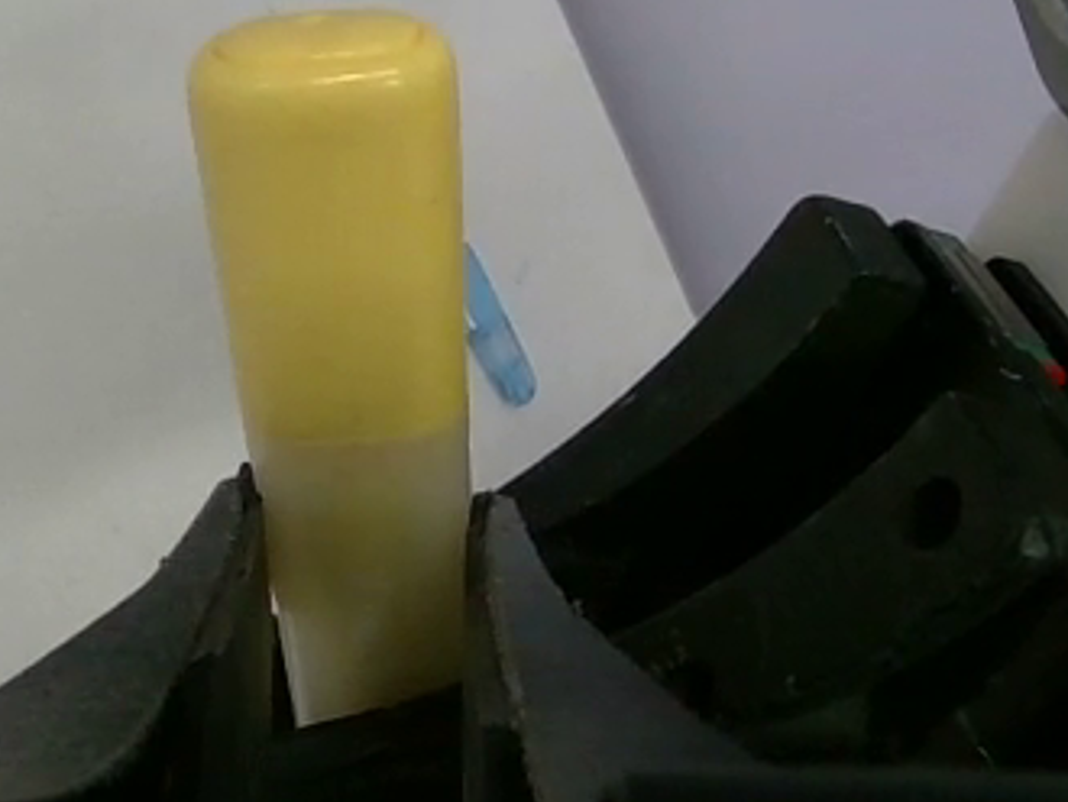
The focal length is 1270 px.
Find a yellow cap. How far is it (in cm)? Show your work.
Pixel: (325, 114)
Edge pixels: (319, 13), (341, 439)
Apparent span = sqrt((341 - 319)^2 + (439 - 13)^2) = 427 px
Real span: about 4.2 cm
Distance = focal length * real span / apparent span = 1270 * 4.2 / 427 = 12.5 cm
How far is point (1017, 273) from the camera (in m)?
0.154
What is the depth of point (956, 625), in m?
0.120
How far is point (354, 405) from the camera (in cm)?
12.8
